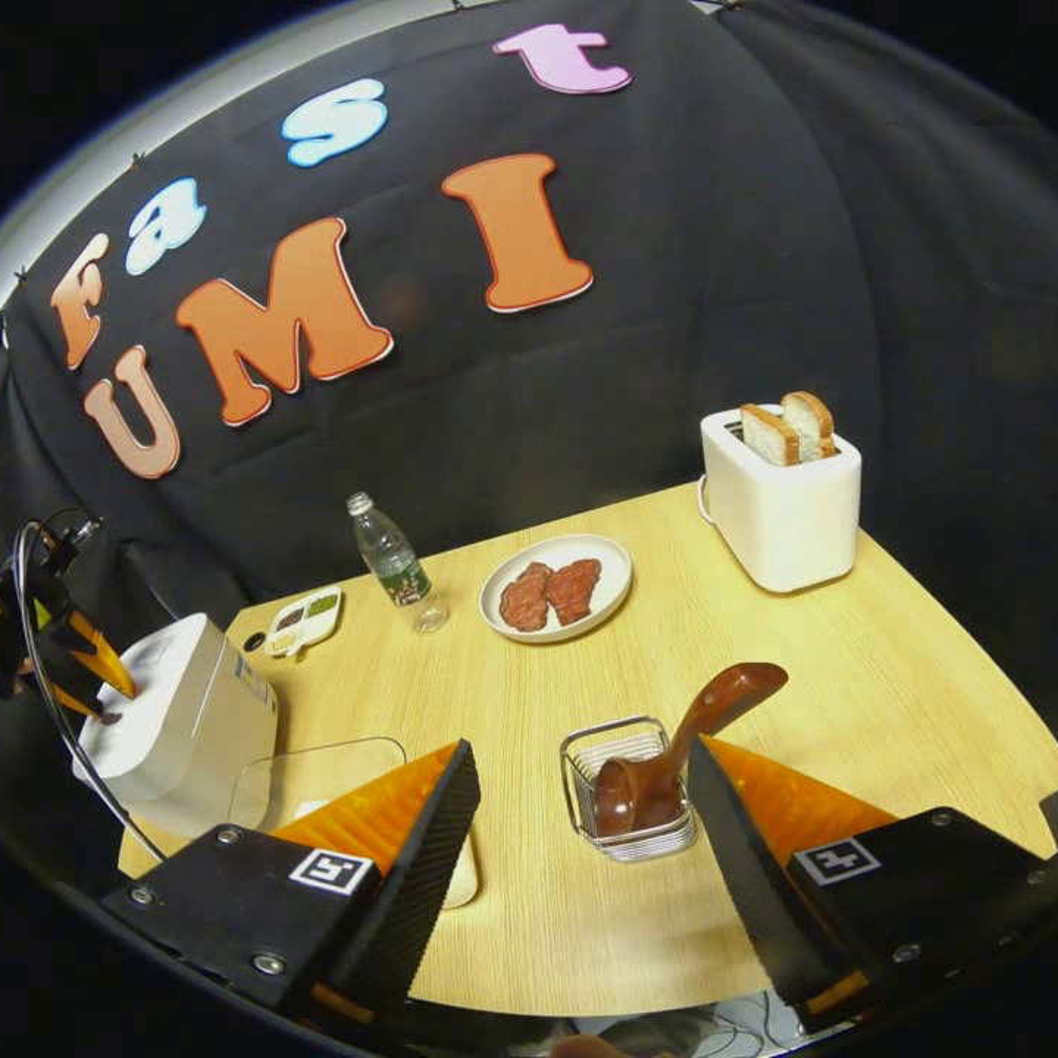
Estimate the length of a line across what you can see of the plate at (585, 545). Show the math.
True size ≈ 20.5 cm
Edges: (481, 614), (631, 564)
Size in the image = √((631 − 481)² + (614 − 564)²) = 158 px
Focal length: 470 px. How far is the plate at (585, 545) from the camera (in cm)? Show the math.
Distance from the camera = focal length × true size / size in the image = 470 × 20.5 / 158 = 61.0 cm
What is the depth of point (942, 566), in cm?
64.0
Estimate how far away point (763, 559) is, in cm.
45.0
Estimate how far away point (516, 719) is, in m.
0.433
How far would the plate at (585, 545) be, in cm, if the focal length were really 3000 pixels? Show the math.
Distance from the camera = focal length × true size / size in the image = 3000 × 20.5 / 158 = 389.2 cm
